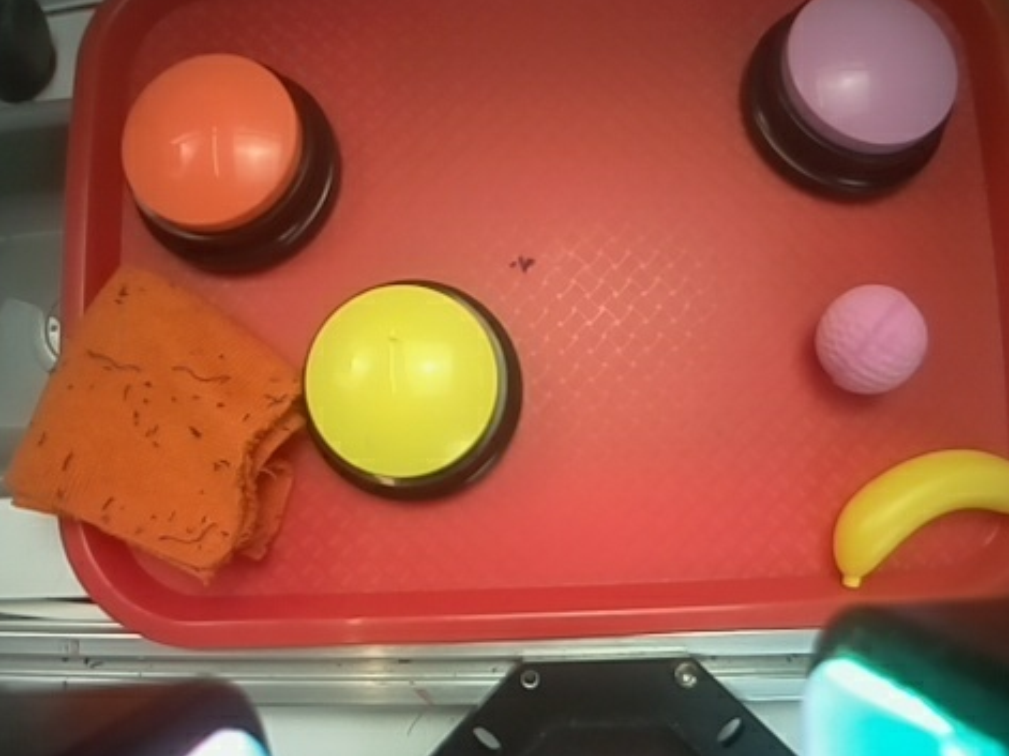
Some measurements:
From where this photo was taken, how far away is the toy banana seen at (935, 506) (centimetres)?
28.0
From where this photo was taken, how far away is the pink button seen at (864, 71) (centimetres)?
27.0
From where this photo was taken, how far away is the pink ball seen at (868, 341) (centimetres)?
26.1
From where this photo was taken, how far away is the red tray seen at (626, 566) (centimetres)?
29.7
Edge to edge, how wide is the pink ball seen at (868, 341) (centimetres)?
4.1
